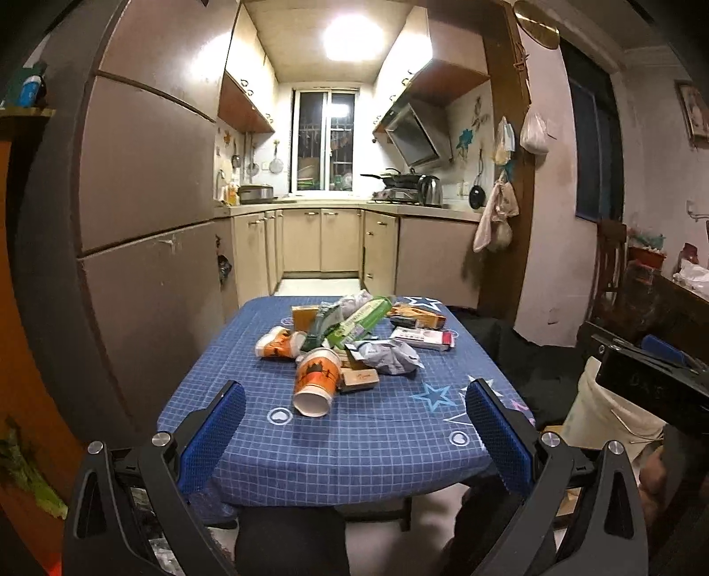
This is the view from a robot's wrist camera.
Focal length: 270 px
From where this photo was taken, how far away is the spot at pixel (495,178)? 46.1 in
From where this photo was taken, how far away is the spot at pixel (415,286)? 55.1 in
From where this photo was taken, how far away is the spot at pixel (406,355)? 17.6 in
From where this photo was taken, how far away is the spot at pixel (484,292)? 55.2 in
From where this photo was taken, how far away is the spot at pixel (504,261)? 47.4 in
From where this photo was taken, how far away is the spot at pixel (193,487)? 2.4 in
